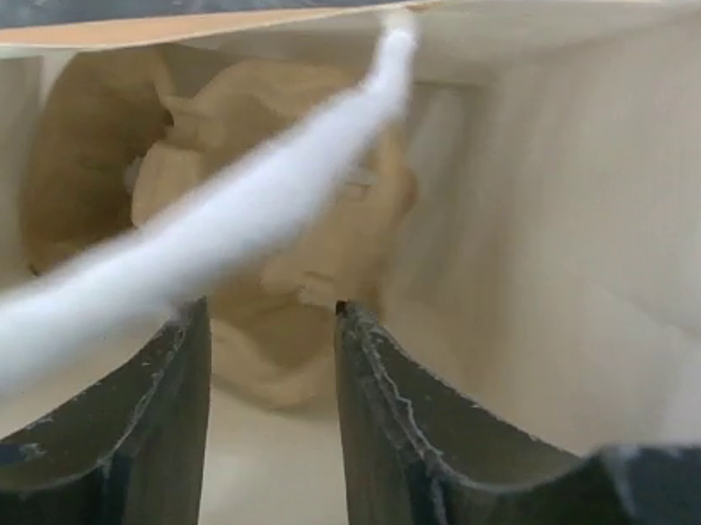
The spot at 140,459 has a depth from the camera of 7.5cm.
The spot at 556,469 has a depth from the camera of 7.1cm.
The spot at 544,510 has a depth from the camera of 4.4cm.
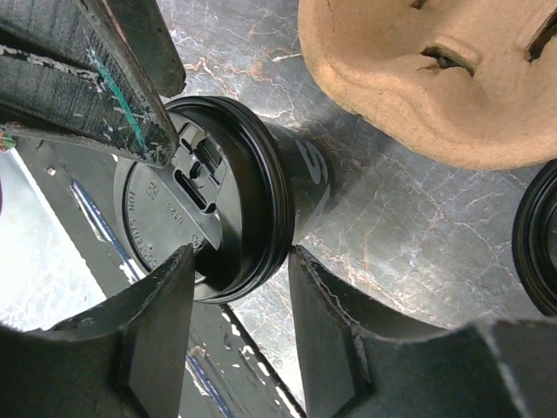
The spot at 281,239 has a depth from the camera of 14.2cm.
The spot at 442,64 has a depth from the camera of 15.9cm.
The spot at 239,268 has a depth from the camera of 13.8cm.
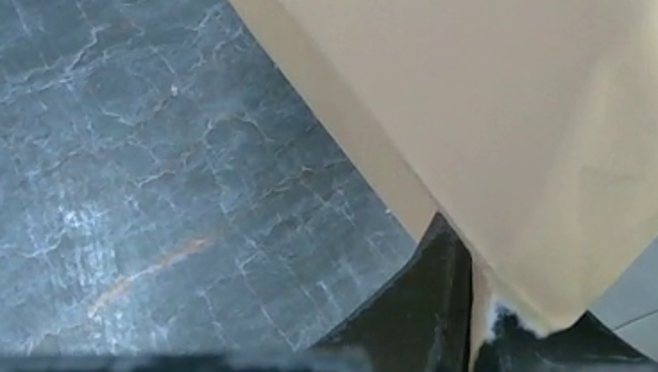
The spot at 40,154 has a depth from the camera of 33.6cm.
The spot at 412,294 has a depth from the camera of 9.7cm.
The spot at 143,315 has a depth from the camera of 34.3cm.
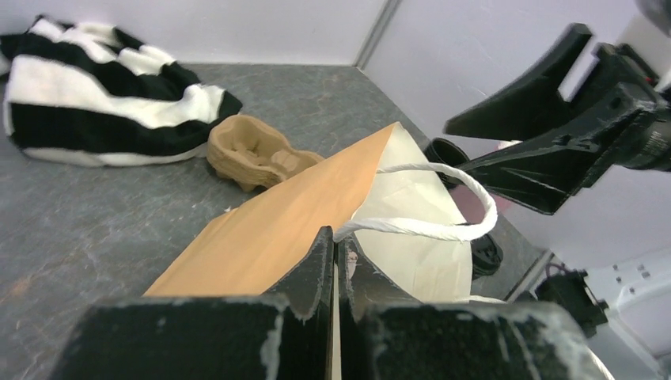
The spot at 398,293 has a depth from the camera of 7.9cm.
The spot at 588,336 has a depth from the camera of 48.0cm.
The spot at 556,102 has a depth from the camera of 27.4cm.
